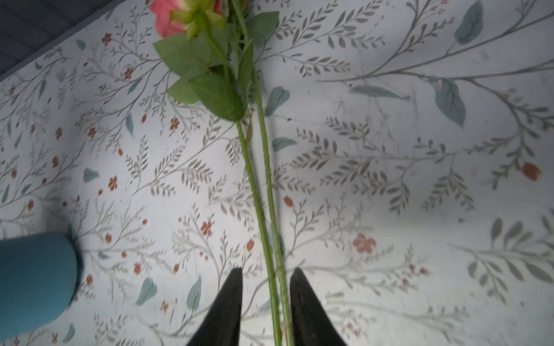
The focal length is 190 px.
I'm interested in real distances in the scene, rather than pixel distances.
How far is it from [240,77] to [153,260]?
0.19m

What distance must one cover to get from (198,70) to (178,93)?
3.2 cm

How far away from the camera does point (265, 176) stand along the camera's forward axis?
175mm

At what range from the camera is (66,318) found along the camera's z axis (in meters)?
0.24

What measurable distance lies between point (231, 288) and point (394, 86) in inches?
6.70

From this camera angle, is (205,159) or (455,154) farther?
(205,159)

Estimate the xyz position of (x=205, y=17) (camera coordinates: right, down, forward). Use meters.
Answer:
(-0.062, -0.144, 0.197)

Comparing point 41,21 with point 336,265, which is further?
point 41,21

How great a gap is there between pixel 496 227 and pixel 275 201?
0.15 meters

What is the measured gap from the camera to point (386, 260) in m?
0.14

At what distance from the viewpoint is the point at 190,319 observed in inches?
7.22

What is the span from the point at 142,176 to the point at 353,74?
0.781ft

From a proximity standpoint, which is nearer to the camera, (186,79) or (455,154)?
(455,154)

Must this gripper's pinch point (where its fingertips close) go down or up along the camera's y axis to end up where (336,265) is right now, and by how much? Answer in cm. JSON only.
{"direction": "down", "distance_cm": 2.0}

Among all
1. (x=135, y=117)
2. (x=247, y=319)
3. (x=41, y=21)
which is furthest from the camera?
(x=41, y=21)

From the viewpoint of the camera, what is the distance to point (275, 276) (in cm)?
16.2

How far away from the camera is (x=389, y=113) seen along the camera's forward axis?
14.9 centimetres

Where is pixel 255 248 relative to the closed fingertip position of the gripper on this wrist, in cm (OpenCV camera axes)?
(-0.9, 1.5, 7.7)

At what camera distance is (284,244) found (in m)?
0.16

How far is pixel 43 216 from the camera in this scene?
273mm

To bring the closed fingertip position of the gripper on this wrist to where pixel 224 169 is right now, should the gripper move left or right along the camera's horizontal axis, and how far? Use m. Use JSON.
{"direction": "left", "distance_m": 0.040}

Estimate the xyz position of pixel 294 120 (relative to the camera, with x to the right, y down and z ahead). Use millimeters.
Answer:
(24, -40, 172)

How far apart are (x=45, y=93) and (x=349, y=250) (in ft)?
1.56

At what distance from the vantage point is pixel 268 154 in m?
0.17

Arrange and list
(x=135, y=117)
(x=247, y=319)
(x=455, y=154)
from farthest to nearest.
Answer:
(x=135, y=117), (x=247, y=319), (x=455, y=154)

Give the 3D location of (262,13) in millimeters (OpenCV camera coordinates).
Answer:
(-4, -145, 194)

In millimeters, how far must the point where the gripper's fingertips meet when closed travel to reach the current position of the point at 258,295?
88
